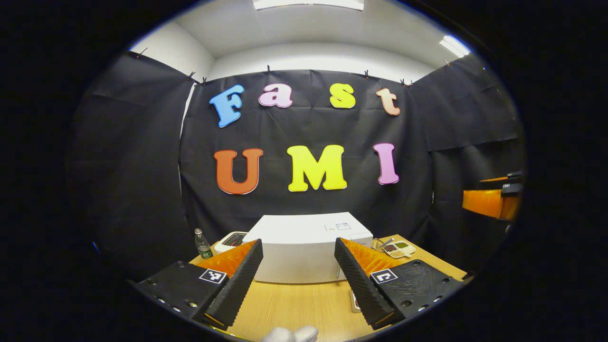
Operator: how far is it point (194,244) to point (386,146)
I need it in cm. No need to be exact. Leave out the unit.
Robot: 147
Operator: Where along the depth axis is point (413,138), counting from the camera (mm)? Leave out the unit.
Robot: 811
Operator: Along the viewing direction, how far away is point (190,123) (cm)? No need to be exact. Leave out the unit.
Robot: 74
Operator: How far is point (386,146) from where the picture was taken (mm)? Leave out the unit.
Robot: 856
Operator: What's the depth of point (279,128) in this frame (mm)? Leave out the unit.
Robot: 847
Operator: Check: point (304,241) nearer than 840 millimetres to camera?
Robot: Yes
